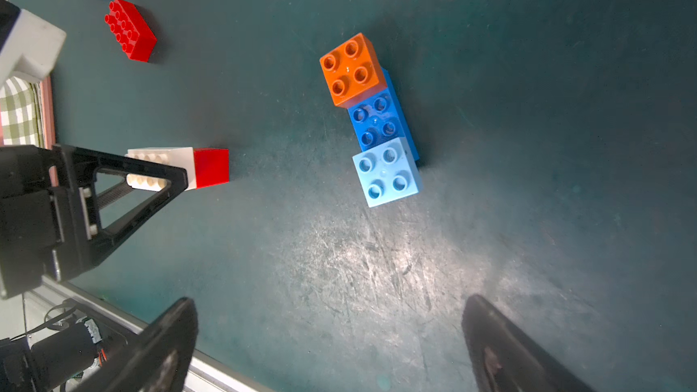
Input: In a depth visualization where nearer surfaces are drawn brighter, which would appear darker, the orange brick seen at column 350, row 69 or the longer red brick seen at column 130, row 29?
Output: the longer red brick
Input: In image pixel coordinates, with x growing rightward, does the longer red brick seen at column 130, row 29 have a larger x value than the orange brick seen at column 350, row 69?
Output: no
Input: Splitting the image down the middle and listing items per half, on which half's list, right or left, does the longer red brick seen at column 130, row 29 appear?
Output: left
Input: Suppose someone insists the light-blue brick seen at column 386, row 172 is not closer to the camera than the longer red brick seen at column 130, row 29. Are they right or wrong?
Output: wrong
